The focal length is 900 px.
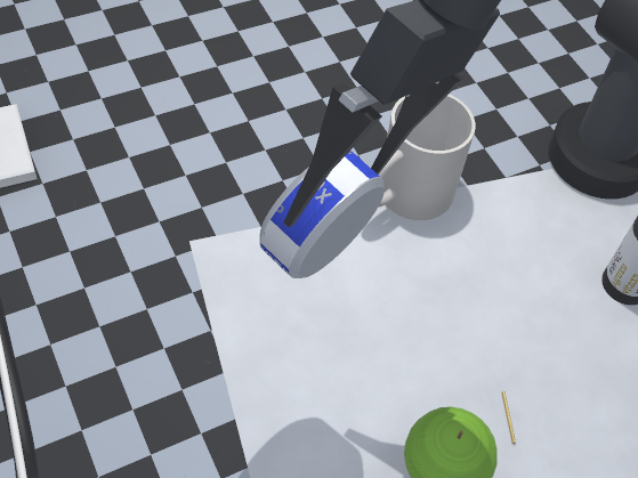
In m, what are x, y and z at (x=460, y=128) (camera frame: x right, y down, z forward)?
(0.128, -0.101, 0.809)

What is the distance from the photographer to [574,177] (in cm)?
85.7

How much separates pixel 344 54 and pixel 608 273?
0.36 m

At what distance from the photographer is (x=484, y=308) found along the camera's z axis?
787mm

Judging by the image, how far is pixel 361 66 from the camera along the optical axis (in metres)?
0.46

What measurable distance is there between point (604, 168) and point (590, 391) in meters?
0.22

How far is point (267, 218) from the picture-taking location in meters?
0.54

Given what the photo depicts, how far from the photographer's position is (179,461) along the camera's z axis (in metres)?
0.69

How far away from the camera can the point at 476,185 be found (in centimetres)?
86.6

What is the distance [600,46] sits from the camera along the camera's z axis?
0.99 meters

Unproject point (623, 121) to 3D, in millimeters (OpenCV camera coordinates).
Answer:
(277, -107, 804)

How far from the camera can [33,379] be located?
723mm

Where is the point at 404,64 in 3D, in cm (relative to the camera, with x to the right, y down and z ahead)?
(4.3, -8.8, 44.7)

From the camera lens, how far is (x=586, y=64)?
973mm
